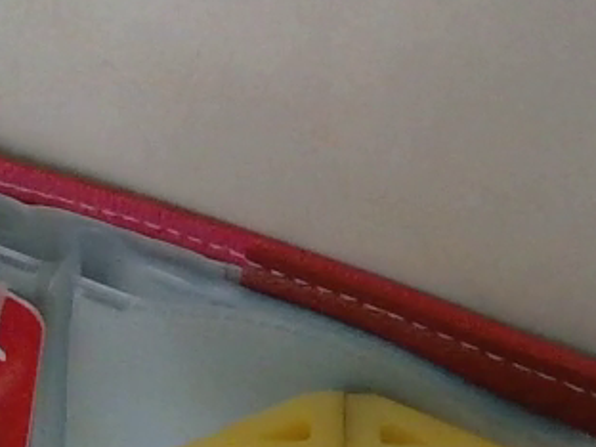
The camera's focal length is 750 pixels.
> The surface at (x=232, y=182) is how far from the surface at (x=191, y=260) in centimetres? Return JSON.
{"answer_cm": 1.2}
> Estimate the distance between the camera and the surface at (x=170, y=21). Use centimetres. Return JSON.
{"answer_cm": 8.7}
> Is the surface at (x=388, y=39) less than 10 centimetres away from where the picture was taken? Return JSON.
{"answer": true}
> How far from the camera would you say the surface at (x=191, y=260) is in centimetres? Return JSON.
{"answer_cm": 9.7}
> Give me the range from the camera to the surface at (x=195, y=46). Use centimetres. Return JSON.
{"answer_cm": 8.7}
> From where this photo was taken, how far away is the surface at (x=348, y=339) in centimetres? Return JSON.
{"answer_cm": 9.2}
